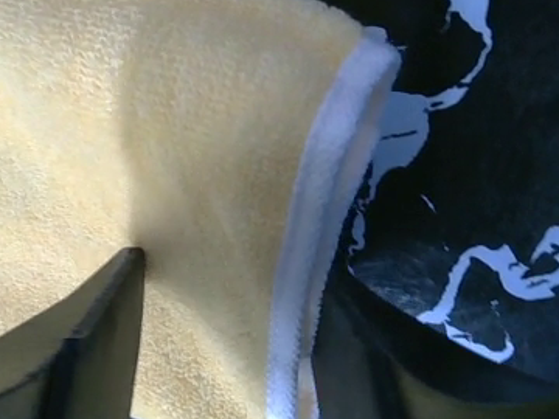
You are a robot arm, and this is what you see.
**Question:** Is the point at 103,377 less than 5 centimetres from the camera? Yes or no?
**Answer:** no

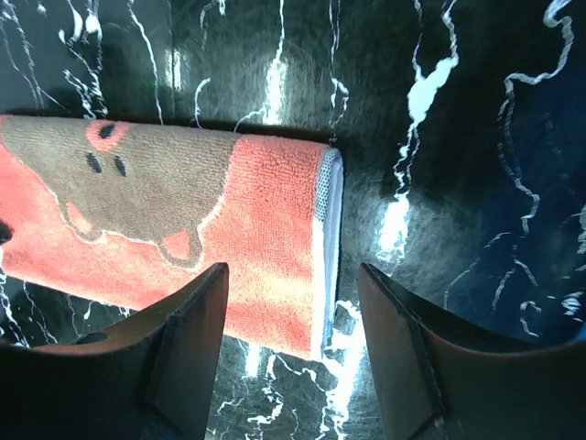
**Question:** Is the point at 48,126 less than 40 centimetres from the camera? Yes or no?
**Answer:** yes

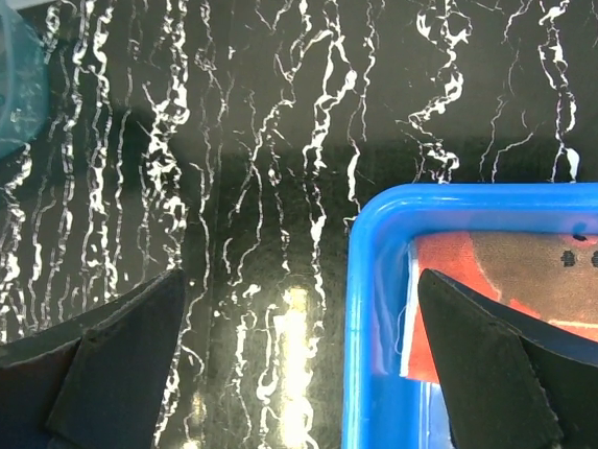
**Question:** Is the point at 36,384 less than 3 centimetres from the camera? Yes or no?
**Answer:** no

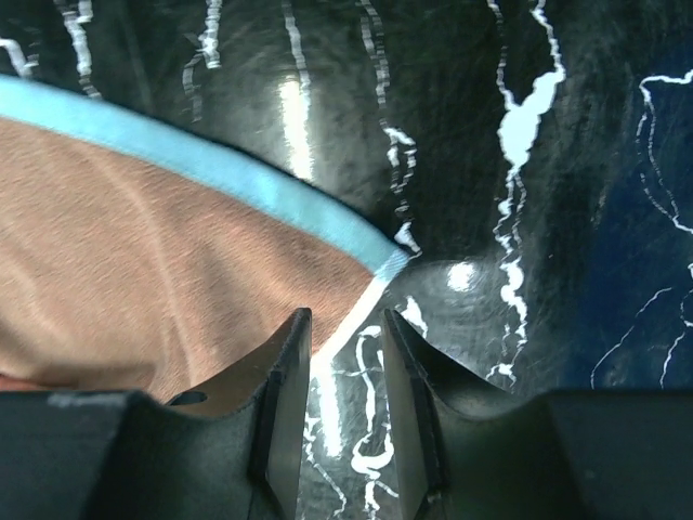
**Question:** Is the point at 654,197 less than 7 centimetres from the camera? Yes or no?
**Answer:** no

